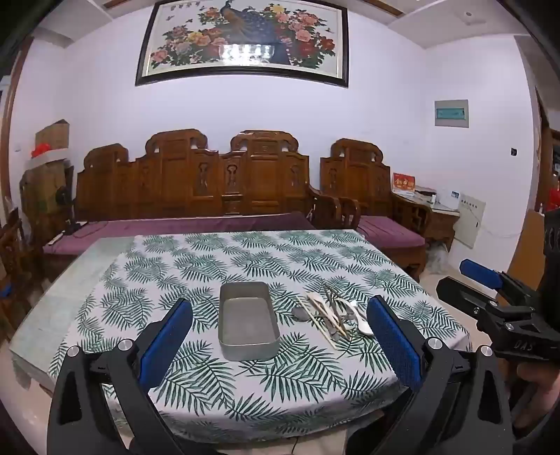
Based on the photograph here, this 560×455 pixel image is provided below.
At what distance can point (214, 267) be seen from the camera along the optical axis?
2.308ft

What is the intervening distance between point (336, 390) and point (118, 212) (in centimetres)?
186.3

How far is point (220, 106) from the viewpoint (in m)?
1.39

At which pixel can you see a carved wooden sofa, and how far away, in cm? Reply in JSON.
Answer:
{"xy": [224, 175], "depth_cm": 153.2}

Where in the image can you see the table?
[70, 277]

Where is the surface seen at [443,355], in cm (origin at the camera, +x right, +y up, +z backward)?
(6.7, -4.8, -5.9)

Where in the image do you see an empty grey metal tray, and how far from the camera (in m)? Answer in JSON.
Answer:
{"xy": [247, 324], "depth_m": 0.475}

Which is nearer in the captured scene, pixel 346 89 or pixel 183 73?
pixel 183 73

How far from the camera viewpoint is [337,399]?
30.3 cm

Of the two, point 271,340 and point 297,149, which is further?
point 297,149

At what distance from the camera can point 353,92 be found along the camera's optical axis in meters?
1.49

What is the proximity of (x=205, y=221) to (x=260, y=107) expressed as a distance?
968mm

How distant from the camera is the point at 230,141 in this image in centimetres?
150.9

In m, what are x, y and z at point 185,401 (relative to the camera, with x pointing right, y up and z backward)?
(-0.166, -0.288, -0.270)

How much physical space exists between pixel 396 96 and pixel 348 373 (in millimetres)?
2264

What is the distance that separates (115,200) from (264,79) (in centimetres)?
155.1

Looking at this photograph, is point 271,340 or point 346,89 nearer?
point 271,340

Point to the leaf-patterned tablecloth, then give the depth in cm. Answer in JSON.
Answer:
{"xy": [217, 266], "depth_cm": 70.5}

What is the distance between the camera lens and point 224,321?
475 millimetres

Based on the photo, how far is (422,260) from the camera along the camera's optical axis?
1.34 meters

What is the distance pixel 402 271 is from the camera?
722 mm
